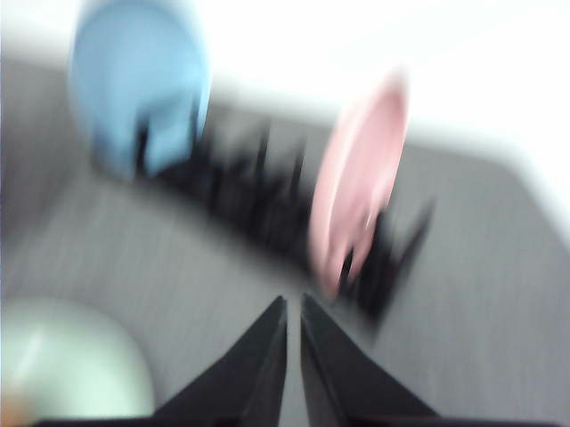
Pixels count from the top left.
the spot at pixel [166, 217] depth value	47 centimeters
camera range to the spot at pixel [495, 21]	66 centimeters
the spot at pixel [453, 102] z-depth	74 centimeters
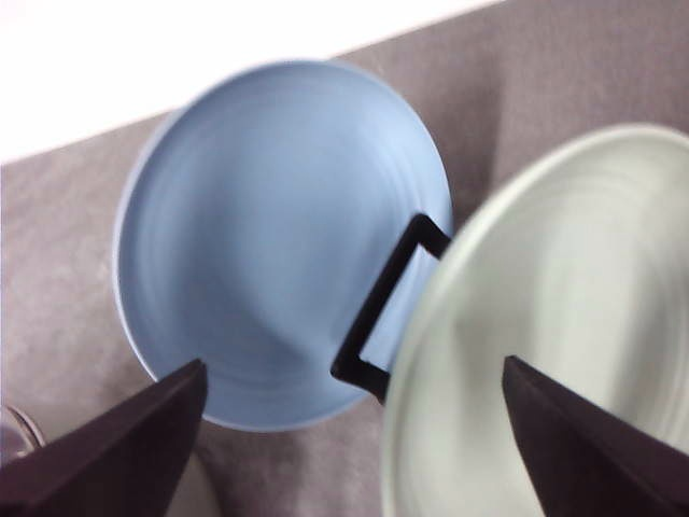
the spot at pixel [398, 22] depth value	44 centimeters
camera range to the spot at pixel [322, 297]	30 centimeters
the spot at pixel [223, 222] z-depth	26 centimeters
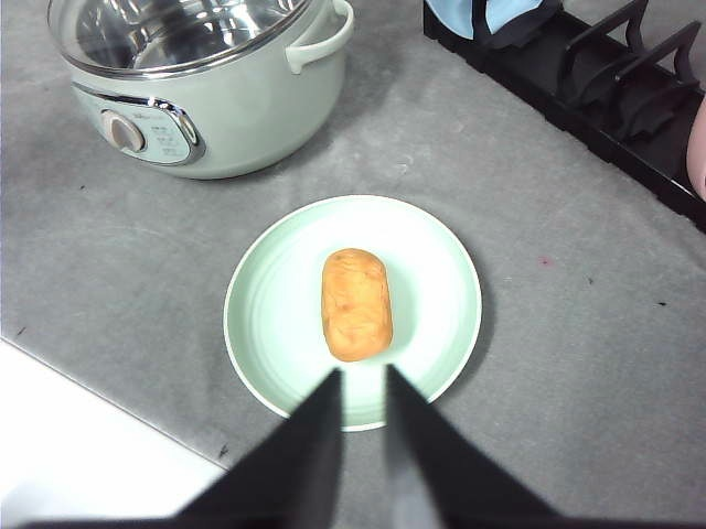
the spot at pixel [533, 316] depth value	39 centimeters
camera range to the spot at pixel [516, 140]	48 centimeters
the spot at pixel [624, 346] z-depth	37 centimeters
